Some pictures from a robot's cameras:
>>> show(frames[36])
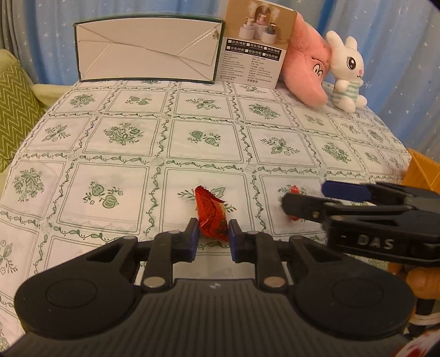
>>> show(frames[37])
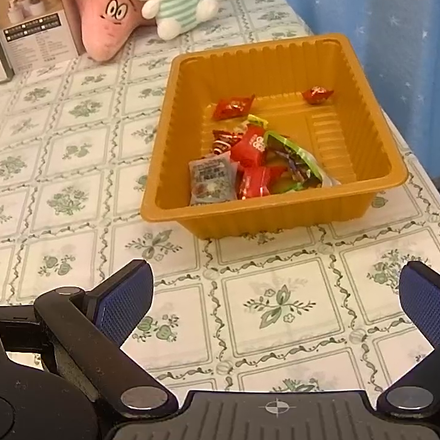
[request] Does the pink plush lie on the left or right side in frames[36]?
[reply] right
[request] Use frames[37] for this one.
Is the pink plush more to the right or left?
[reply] left
